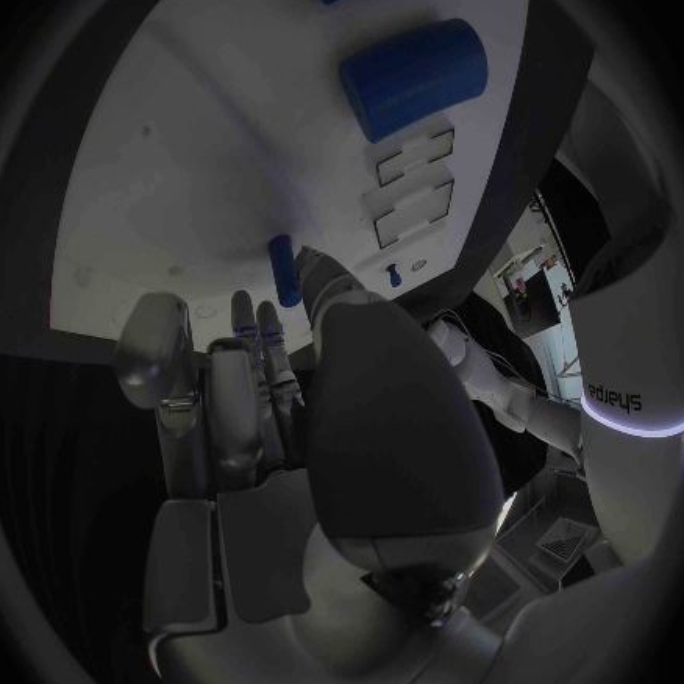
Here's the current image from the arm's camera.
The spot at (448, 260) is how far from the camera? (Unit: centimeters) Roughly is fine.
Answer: around 31 cm
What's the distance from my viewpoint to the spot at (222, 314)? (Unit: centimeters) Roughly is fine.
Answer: around 19 cm
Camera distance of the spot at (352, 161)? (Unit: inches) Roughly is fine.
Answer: around 4 in
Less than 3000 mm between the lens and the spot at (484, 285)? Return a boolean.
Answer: true
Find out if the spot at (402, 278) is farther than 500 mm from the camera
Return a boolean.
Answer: false
